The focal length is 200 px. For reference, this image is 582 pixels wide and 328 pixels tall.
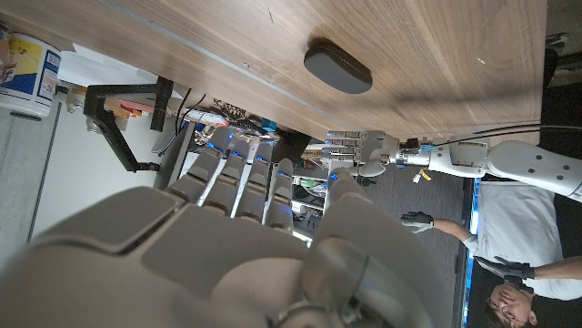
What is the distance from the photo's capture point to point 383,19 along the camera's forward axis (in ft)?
0.956

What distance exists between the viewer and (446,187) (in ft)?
5.771

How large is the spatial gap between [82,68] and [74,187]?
1447 millimetres

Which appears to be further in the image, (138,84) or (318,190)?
(318,190)

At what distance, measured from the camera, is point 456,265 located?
63.40 inches

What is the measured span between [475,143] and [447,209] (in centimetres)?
170.3

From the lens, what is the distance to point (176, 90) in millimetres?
792

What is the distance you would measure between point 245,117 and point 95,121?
0.568m

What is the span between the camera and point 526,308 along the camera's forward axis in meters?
0.977

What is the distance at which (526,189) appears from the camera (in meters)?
1.158

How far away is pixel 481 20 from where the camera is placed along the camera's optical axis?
0.268 metres

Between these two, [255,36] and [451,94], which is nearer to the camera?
[255,36]

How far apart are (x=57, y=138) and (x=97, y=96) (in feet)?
5.039

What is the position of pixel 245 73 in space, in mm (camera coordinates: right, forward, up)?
(-103, 508, 223)

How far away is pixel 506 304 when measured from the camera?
102.8cm

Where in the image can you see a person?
(505,272)

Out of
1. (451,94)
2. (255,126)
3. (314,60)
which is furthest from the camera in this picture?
(255,126)

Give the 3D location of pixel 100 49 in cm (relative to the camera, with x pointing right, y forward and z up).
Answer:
(-47.7, 51.6, 28.2)
